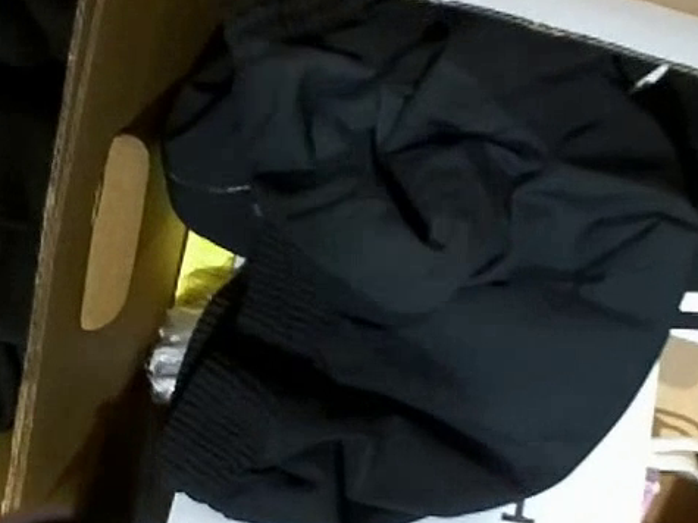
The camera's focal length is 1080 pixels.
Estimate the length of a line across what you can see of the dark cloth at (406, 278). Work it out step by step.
Real span ≈ 24.1 cm
Opposite edges: (186, 221), (661, 345)
Span in the image = √((661 − 186)² + (345 − 221)²) = 491 px
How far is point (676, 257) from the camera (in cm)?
48.6
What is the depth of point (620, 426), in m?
0.54
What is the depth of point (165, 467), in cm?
53.9
